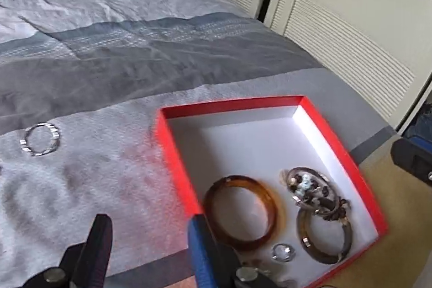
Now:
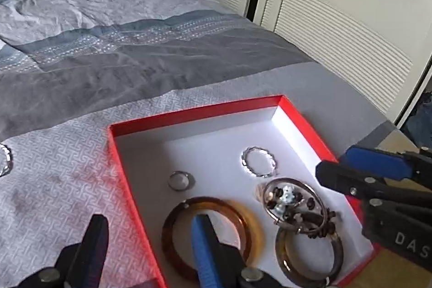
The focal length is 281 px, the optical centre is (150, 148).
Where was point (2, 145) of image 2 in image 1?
[48, 124]
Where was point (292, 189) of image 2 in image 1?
[310, 177]
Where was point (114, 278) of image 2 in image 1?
[162, 245]
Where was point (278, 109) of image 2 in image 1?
[299, 108]
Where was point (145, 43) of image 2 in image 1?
[172, 40]
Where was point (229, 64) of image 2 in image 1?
[250, 65]
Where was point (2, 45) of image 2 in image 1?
[33, 31]
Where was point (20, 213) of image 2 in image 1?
[71, 186]
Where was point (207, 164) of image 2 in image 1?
[236, 150]
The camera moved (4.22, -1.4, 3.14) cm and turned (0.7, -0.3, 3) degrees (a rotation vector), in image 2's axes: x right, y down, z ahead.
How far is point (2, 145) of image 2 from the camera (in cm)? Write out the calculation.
In image 1: (48, 124)
Lens distortion: too large to triangulate
Depth by eye ≈ 26.4 cm
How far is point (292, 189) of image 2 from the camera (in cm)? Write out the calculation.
In image 1: (310, 177)
Lens distortion: too large to triangulate
Depth by eye ≈ 24.8 cm
